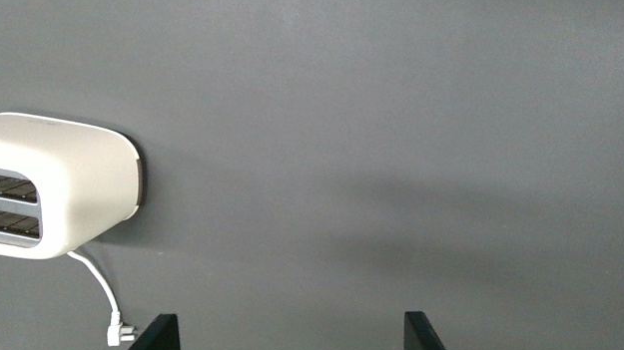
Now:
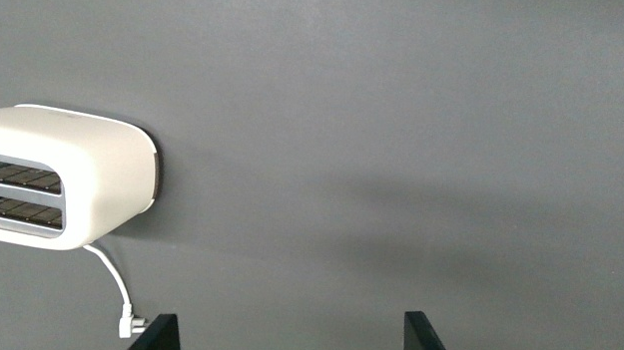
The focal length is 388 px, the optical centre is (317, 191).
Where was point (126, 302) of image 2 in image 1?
[114, 310]
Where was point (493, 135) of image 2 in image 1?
[480, 134]
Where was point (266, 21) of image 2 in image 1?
[245, 23]
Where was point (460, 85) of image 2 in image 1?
[444, 83]
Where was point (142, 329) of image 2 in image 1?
[131, 336]
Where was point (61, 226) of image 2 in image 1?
[38, 235]
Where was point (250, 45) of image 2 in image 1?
[229, 48]
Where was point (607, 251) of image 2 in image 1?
[600, 251]
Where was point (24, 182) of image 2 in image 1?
[0, 192]
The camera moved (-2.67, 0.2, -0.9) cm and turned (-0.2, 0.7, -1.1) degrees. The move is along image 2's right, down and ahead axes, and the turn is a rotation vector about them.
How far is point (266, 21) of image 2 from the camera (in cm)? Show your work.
Match in image 1: (245, 23)
Lens distortion: small
Corrected for the turn = (245, 23) rotated by (0.2, -0.7, 1.1) degrees = (243, 20)
Parallax in x = 243 - 266 = -23 px
Pixels from centre = 243 - 317 = -74 px
Depth = (focal length × move right - pixels from centre × move ahead) / parallax = (388 × (-2.67) - (-74) × (-0.9)) / (-23) = (-1035.96 - 66.6) / (-23) = -1102.56 / (-23) = 47.9 cm
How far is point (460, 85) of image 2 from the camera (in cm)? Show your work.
Match in image 1: (444, 83)
Lens distortion: small
Corrected for the turn = (444, 83) rotated by (0.2, -0.7, 1.1) degrees = (441, 84)
Parallax in x = 441 - 460 = -19 px
Pixels from centre = 441 - 317 = 124 px
Depth = (focal length × move right - pixels from centre × move ahead) / parallax = (388 × (-2.67) - 124 × (-0.9)) / (-19) = (-1035.96 - (-111.6)) / (-19) = -924.36 / (-19) = 48.7 cm
